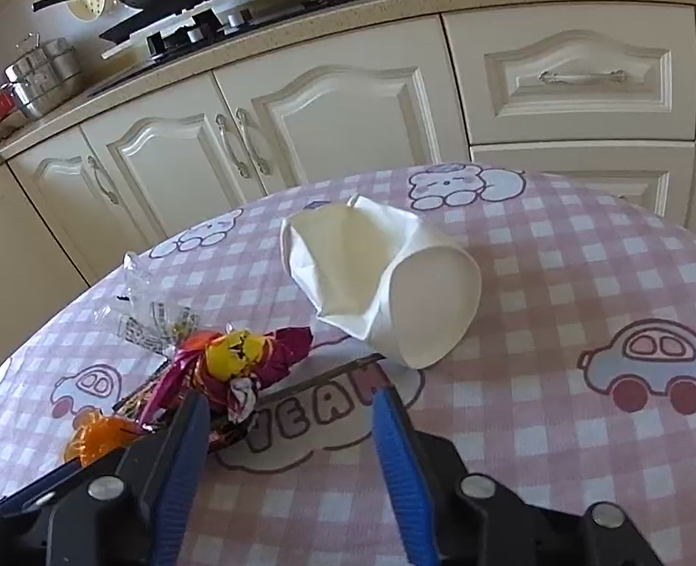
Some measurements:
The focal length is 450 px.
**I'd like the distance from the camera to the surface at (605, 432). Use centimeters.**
14.6 centimeters.

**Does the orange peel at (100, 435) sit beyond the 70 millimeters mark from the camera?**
Yes.

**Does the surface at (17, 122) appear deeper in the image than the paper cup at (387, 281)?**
Yes.

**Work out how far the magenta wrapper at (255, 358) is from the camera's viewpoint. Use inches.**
6.9 inches.

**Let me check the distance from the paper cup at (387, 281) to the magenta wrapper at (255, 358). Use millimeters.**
60 millimeters.

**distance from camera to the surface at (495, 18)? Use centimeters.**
55.1 centimeters.

